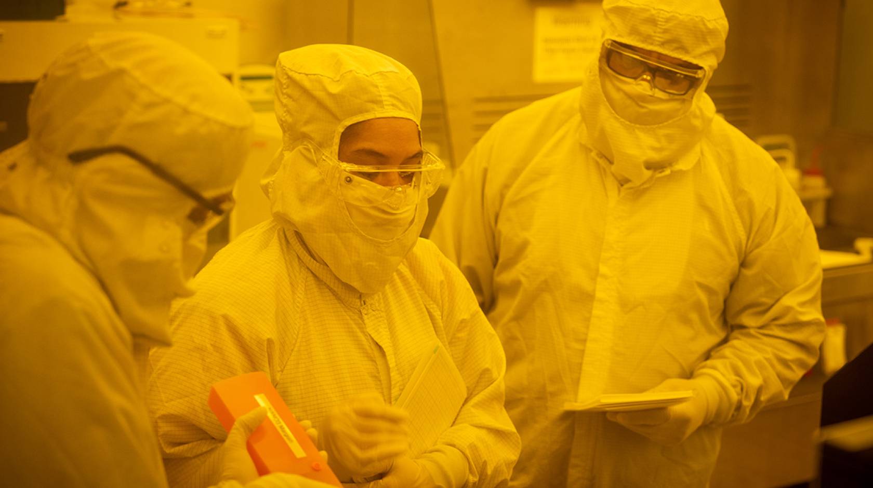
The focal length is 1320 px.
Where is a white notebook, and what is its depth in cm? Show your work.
Position in the image: (630, 401)
Endpoints: (564, 407), (693, 395)
Apparent span = √((693 - 564)² + (407 - 395)²) = 130 px
Physical span ≈ 18.2 cm
Depth = focal length · physical span / apparent span = 1320 · 18.2 / 130 = 184.8 cm
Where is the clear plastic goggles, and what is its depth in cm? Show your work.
Position in the image: (368, 177)
Endpoints: (322, 175), (439, 182)
Apparent span = √((439 - 322)² + (182 - 175)²) = 117 px
Physical span ≈ 14.5 cm
Depth = focal length · physical span / apparent span = 1320 · 14.5 / 117 = 163.6 cm
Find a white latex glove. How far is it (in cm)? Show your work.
Position in the image: (670, 416)
Endpoints: (608, 418), (713, 405)
Apparent span = √((713 - 608)² + (418 - 405)²) = 106 px
Physical span ≈ 15.9 cm
Depth = focal length · physical span / apparent span = 1320 · 15.9 / 106 = 198.0 cm
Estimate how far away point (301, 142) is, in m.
1.66
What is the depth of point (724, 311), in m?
2.13
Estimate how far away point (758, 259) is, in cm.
205.3
